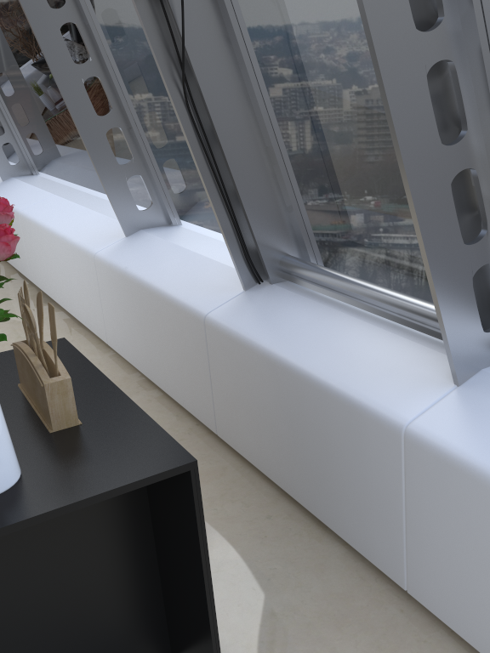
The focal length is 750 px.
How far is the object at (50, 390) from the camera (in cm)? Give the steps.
Edge pixels: (30, 348), (49, 432)
Physical size ≈ 21.9 cm
Size in the image = √((49 - 30)² + (432 - 348)²) = 86 px
Depth = focal length · physical size / size in the image = 750 · 21.9 / 86 = 191.0 cm
